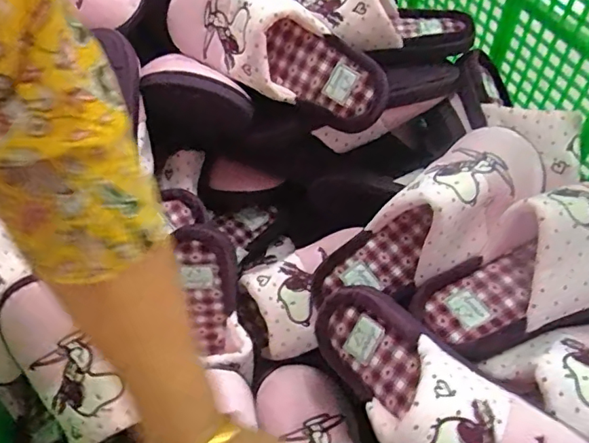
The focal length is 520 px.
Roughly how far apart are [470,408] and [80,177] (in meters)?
0.27

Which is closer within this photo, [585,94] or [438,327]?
[438,327]

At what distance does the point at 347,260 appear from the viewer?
48.6 centimetres

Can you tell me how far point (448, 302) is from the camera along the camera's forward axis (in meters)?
0.44

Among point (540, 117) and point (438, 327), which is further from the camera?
point (540, 117)

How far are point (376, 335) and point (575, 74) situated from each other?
1.068 feet

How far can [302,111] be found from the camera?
53.4 cm

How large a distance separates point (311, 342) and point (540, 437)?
22.5cm

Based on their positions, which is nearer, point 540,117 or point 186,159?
point 540,117

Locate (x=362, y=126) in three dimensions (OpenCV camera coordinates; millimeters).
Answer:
(69, -96, 525)

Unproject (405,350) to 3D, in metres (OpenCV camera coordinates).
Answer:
(0.086, 0.100, 0.402)

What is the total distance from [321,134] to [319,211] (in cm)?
12.5

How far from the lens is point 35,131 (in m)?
0.26

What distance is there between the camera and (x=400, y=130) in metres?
0.60

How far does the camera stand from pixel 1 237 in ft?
1.41

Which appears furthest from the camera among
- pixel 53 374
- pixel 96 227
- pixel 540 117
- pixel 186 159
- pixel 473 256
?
pixel 186 159

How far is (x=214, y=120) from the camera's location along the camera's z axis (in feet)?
1.89

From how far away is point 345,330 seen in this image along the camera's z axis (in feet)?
1.44

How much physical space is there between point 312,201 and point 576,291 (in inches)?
12.72

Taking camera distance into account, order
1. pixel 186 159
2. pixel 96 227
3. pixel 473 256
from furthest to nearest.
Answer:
pixel 186 159
pixel 473 256
pixel 96 227

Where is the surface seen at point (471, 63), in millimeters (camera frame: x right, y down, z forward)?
(193, -172, 567)

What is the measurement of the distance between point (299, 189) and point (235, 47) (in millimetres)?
208

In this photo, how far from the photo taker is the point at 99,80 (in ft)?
0.94
